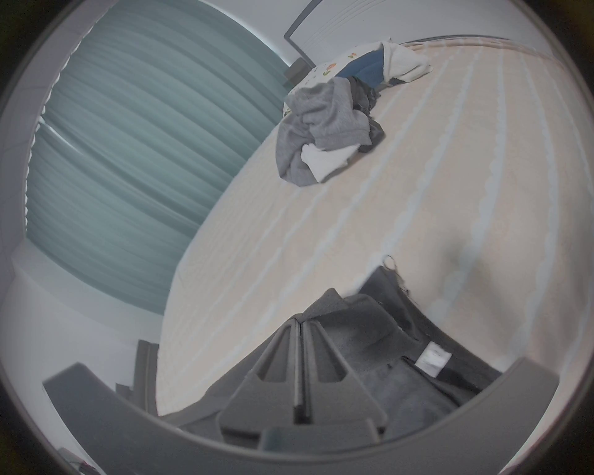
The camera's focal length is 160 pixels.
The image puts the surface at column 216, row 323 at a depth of 330 mm.
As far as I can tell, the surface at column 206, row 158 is 1197 mm from the camera.
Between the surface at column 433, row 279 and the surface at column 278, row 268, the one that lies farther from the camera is the surface at column 278, row 268.
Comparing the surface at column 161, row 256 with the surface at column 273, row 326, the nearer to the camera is the surface at column 273, row 326.
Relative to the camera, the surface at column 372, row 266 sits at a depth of 160 mm.
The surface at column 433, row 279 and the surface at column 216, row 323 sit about 415 mm from each other.
